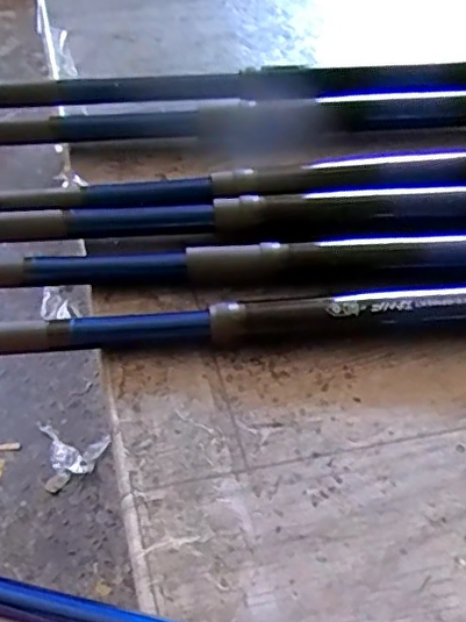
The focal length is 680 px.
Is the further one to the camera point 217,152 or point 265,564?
point 217,152

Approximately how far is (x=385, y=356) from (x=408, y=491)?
0.068m

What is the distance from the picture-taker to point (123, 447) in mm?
283

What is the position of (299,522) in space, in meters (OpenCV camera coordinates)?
(0.026, 0.085, 0.267)

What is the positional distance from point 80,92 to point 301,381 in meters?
0.238

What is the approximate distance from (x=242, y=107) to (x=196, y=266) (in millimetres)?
127

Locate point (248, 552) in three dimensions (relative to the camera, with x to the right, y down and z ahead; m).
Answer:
(0.006, 0.094, 0.257)

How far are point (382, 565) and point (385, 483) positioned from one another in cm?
3.5

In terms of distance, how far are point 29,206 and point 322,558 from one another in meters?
0.221

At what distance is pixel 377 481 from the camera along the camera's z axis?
0.280 meters

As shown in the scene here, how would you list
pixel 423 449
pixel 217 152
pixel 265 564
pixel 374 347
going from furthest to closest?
pixel 217 152
pixel 374 347
pixel 423 449
pixel 265 564

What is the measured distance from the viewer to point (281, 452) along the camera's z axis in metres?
0.286

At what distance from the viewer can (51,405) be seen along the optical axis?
3.833ft

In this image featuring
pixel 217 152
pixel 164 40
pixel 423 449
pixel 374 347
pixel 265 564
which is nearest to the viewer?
pixel 265 564

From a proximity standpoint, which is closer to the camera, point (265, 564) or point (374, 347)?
point (265, 564)

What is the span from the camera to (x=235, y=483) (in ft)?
0.906

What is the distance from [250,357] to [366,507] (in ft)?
0.282

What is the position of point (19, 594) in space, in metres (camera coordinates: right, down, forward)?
(-0.075, 0.100, 0.226)

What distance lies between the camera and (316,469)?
0.282m

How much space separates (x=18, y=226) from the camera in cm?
33.8

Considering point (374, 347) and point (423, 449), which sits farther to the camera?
point (374, 347)

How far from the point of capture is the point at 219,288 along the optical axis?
34.1cm

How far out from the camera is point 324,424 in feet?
0.971
